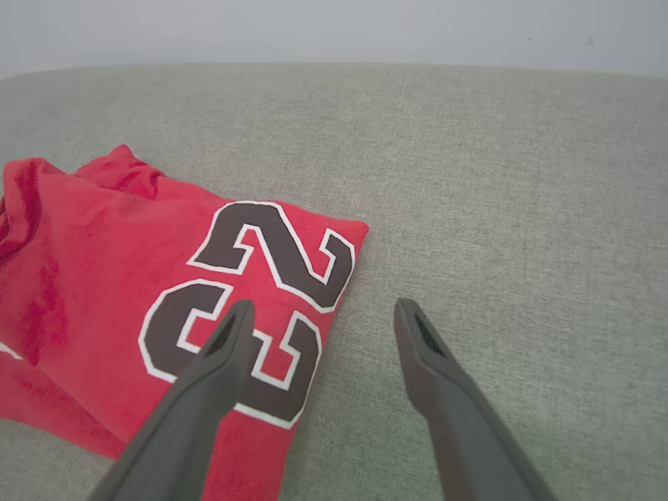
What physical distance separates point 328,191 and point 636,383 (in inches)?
7.23

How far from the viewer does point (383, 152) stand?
0.246m

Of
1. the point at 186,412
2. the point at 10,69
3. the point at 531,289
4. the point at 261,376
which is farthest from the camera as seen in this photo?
the point at 10,69

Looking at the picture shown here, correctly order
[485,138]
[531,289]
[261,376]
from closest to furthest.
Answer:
[261,376] < [531,289] < [485,138]

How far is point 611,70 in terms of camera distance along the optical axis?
0.418m

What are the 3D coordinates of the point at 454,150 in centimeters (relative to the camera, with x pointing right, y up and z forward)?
(8.2, 6.9, 24.0)

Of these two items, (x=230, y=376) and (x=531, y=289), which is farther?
(x=531, y=289)

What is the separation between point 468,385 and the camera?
7.8 centimetres

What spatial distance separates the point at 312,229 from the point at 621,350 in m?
0.152

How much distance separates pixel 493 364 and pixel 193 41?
60.7cm

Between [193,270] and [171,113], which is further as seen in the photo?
[171,113]

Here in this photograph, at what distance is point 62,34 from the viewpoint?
0.573 meters

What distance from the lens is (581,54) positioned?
41.6 centimetres

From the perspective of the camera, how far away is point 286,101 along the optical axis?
0.301 m

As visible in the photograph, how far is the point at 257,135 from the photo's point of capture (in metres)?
0.276

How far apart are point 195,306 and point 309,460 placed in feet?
0.277

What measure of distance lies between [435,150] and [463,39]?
0.956 feet

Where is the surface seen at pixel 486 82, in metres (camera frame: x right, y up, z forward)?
(0.126, 0.140, 0.290)

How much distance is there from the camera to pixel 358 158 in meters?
0.244

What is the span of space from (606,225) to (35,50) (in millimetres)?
923

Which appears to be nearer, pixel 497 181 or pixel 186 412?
pixel 186 412

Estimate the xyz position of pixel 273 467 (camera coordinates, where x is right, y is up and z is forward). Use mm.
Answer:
(-24, -84, 131)

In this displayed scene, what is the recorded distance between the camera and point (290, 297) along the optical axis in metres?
0.147
